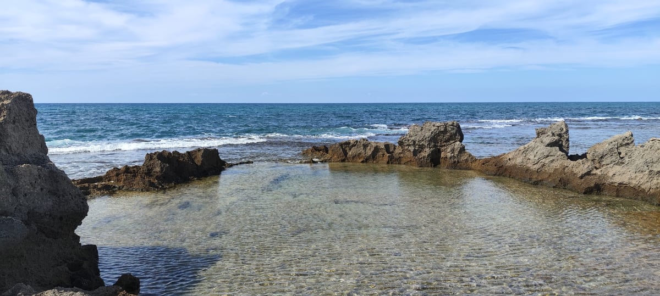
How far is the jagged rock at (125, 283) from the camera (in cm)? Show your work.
Endpoints: (118, 278), (140, 290)
Real span ≈ 31.0 cm
Span in the image = √((140 − 118)² + (290 − 278)²) = 25 px
Focal length ≈ 430 px
Distance from the camera = focal length × real span / span in the image = 430 × 31.0 / 25 = 533.2 cm
